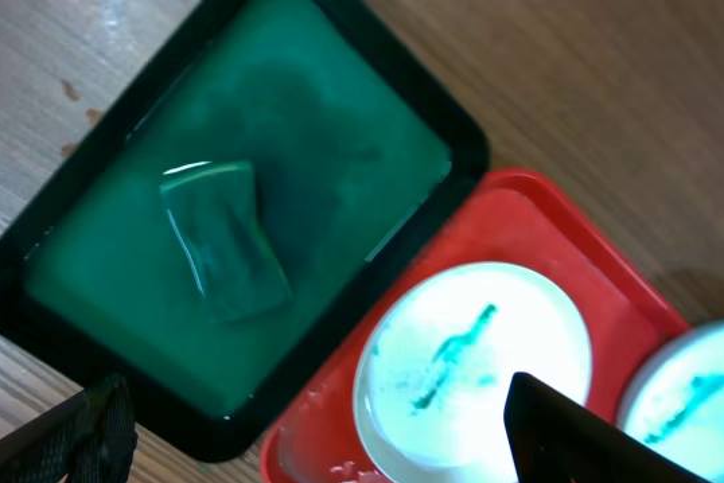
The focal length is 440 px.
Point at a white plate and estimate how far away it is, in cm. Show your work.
Pixel: (435, 443)
Edges: (357, 373), (590, 373)
Size in pixels = 590 − 357 = 233 px
Physical size ≈ 18.0 cm
Distance = focal length × physical size ÷ size in pixels = 440 × 18.0 ÷ 233 = 34.0 cm
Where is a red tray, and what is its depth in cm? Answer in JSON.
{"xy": [518, 226], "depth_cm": 32.4}
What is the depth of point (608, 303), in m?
0.349
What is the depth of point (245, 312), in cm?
29.4
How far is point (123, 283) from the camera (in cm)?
28.1
